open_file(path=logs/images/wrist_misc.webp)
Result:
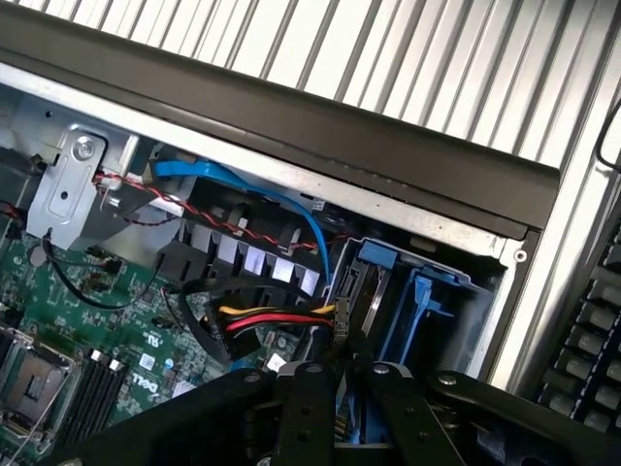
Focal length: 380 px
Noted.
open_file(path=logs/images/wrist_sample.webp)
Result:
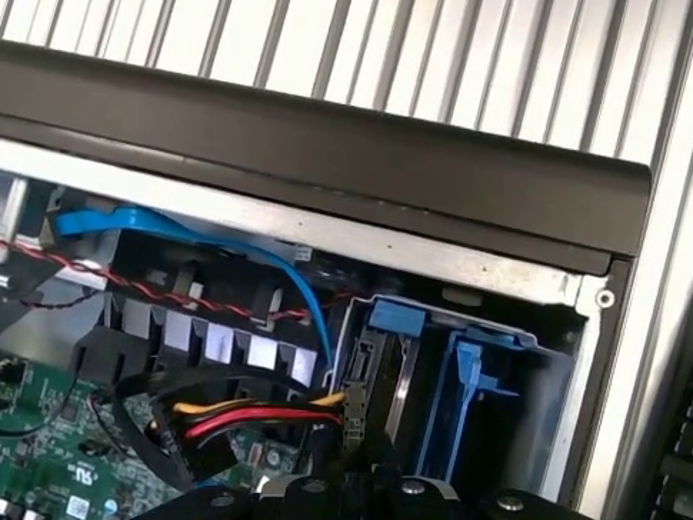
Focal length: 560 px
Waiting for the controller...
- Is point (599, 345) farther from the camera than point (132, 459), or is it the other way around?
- point (132, 459)
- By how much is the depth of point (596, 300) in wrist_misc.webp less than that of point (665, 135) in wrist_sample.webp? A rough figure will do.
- 6 cm
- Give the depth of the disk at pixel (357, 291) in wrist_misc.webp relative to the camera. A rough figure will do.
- 19 cm
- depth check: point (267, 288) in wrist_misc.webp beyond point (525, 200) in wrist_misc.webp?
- yes
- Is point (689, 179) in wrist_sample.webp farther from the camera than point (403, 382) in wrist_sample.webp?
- yes
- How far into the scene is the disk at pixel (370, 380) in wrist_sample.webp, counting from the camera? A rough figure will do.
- 18 cm
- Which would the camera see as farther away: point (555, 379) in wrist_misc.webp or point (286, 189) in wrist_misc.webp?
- point (555, 379) in wrist_misc.webp
